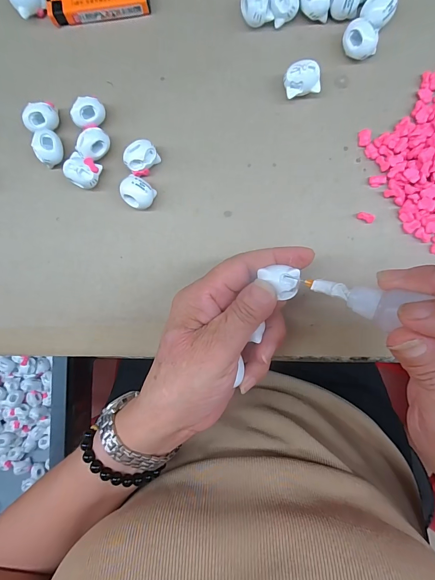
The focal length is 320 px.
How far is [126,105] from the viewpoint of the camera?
26.3cm

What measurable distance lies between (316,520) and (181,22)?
0.384 meters

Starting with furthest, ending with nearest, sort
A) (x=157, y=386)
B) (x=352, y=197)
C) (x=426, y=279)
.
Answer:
(x=352, y=197), (x=157, y=386), (x=426, y=279)

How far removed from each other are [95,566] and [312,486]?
14.8 centimetres

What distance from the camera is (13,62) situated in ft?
0.897

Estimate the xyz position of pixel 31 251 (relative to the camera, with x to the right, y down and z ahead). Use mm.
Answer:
(-154, -31, 262)

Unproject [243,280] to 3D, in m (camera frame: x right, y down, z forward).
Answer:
(0.016, -0.006, 0.199)

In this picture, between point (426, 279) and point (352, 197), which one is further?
point (352, 197)

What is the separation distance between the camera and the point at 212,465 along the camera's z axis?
0.241 metres

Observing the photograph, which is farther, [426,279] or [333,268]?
[333,268]

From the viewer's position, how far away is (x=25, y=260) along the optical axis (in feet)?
0.862

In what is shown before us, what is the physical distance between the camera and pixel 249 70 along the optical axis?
0.260 metres

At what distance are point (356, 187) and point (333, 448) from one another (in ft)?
0.728

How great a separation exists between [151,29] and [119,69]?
0.139 feet

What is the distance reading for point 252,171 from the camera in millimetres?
257

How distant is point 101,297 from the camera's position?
0.862 feet

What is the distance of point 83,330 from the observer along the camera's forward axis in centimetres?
26.6

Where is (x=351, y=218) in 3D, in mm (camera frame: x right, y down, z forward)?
(103, -55, 247)

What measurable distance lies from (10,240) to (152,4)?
228mm

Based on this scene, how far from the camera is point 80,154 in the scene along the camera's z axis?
0.251 metres

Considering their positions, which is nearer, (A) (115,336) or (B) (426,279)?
(B) (426,279)

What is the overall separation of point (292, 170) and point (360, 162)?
0.051 meters

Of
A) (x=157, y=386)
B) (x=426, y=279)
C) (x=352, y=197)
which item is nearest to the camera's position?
(x=426, y=279)
